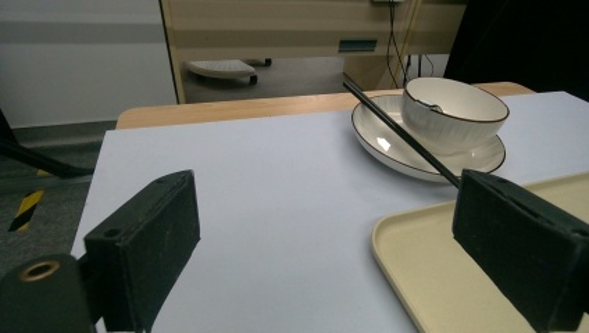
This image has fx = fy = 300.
Query: Tell me the distance between the camera and point (327,211).
A: 0.29 m B: 0.48 m
Result: A
Query: Has point (170,85) got more than 3 m of space between it and the camera?
A: No B: Yes
Result: A
Query: Tell me which of point (489,132) and point (175,38) is more distant from the lens.
A: point (175,38) B: point (489,132)
Result: A
Query: At what distance from the camera does point (385,77) appear?
A: 2.40 m B: 3.40 m C: 1.20 m D: 1.70 m
Result: D
Query: How far off is point (396,20) from whoever took this picture?
A: 0.38 m B: 0.74 m C: 1.46 m
Result: C
Query: Is the camera more than 0.14 m away from point (475,299)?
A: No B: Yes
Result: B
Query: What is the direct line distance between point (396,20) and point (327,211)?
A: 0.55 m B: 1.47 m C: 2.39 m D: 0.90 m
Result: B
Query: How far is point (170,85) located from point (489,132)?
A: 0.58 m B: 1.27 m
Result: B
